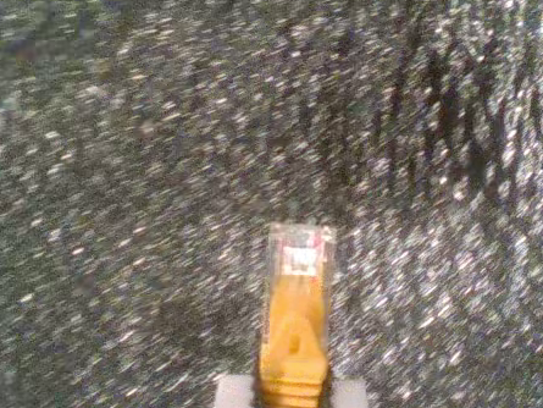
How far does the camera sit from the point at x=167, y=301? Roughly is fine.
11 inches

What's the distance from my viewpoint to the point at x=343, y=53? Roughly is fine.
10 inches

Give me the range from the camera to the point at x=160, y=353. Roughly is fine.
11 inches

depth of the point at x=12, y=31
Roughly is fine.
10 inches

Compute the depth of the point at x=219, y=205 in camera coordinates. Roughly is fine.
11 inches

